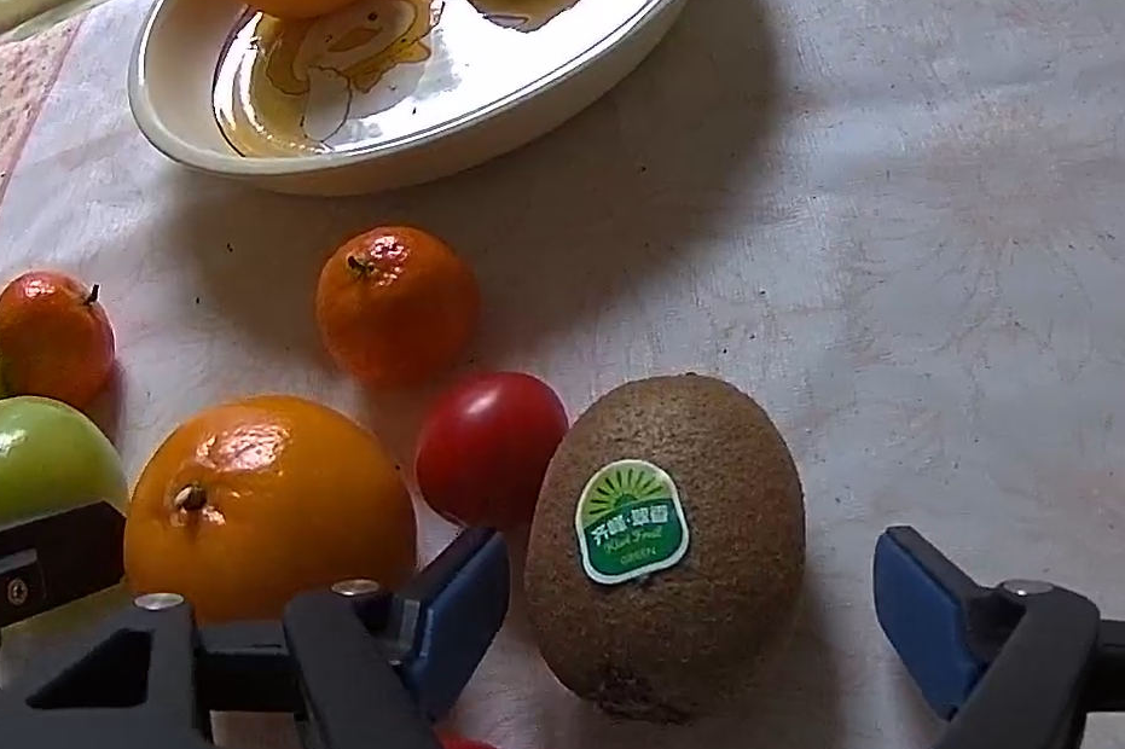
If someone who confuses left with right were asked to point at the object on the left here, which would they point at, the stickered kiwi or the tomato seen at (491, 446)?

The stickered kiwi

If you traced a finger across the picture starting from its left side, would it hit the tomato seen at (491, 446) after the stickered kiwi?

No

